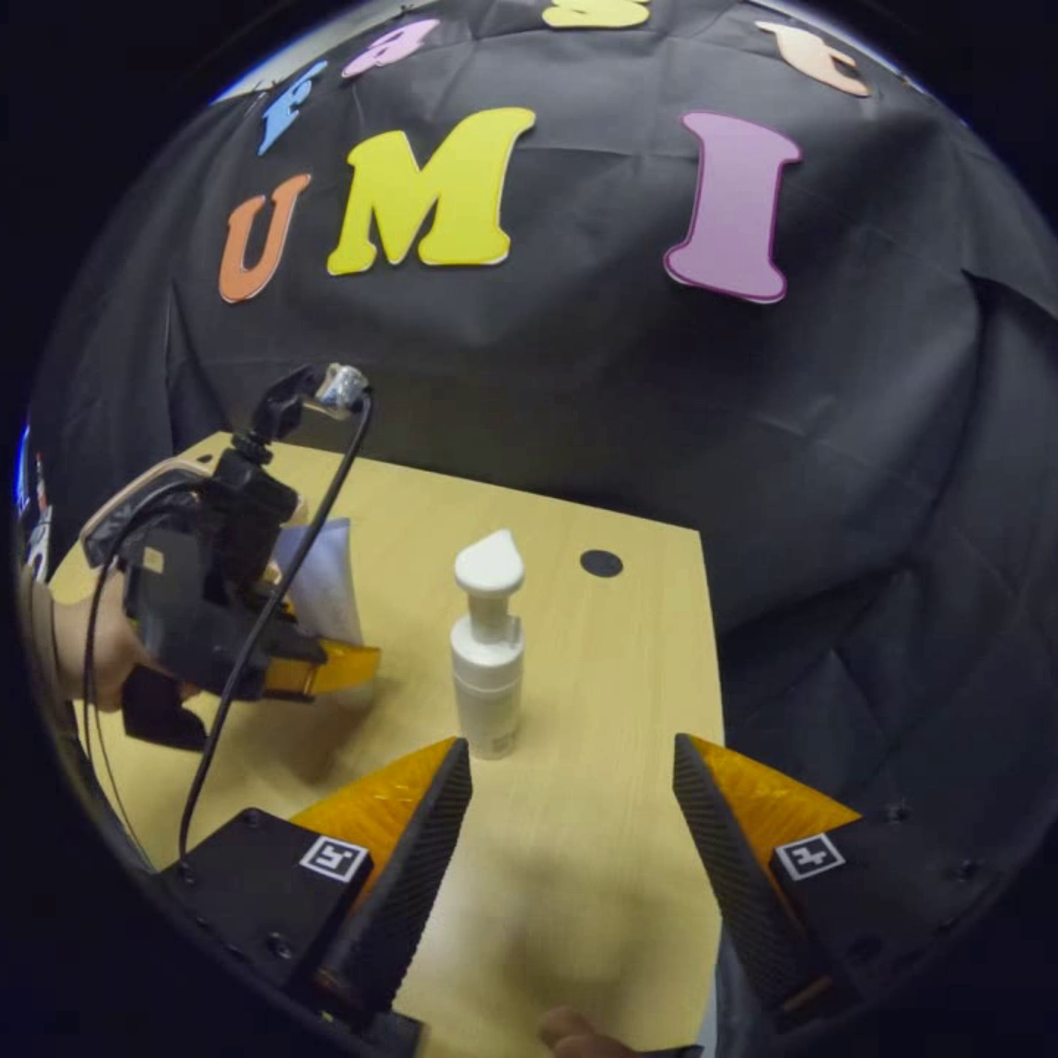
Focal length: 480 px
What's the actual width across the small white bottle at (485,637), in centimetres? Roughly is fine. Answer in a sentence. To grasp the small white bottle at (485,637), the gripper must open about 4 centimetres.
